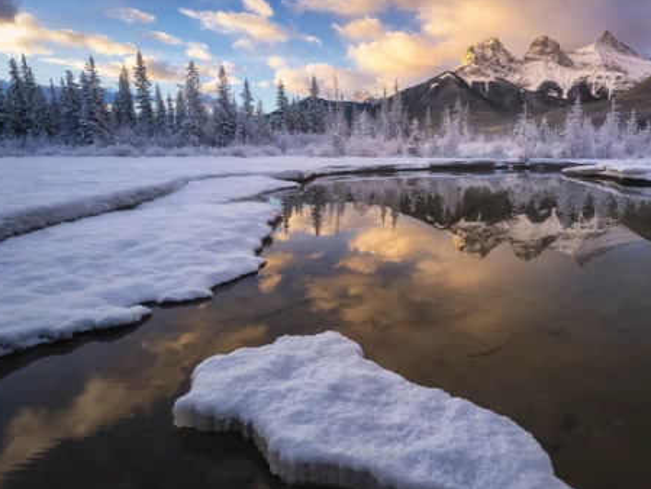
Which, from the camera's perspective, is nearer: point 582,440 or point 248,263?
point 582,440

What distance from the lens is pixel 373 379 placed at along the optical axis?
5.17m

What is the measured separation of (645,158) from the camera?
46.4 metres

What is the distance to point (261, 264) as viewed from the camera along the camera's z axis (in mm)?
10938

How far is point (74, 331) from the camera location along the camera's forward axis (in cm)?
738

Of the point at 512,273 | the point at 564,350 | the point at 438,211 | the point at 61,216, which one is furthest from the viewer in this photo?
the point at 438,211

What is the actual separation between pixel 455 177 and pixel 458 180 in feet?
8.01

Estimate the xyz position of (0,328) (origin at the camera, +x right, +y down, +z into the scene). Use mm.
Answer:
(-4840, 1249, 6990)

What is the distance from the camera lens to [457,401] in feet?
15.1

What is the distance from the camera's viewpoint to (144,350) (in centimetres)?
691

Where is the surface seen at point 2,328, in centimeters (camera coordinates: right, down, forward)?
(-482, 125, 699)

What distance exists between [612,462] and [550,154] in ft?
216

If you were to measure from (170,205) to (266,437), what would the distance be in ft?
46.9

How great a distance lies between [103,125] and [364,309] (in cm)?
5677

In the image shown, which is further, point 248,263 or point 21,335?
point 248,263

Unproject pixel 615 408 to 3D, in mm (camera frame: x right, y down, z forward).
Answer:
(3477, 1963, 4697)

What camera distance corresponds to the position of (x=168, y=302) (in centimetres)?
859

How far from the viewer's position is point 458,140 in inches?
2805

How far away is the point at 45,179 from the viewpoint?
19.8 meters

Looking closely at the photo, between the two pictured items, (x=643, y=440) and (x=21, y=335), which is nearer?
(x=643, y=440)

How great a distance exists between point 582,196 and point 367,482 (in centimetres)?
2501

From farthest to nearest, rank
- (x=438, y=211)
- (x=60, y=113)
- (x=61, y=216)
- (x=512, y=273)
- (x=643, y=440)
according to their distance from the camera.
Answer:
1. (x=60, y=113)
2. (x=438, y=211)
3. (x=61, y=216)
4. (x=512, y=273)
5. (x=643, y=440)

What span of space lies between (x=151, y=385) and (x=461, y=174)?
35982mm
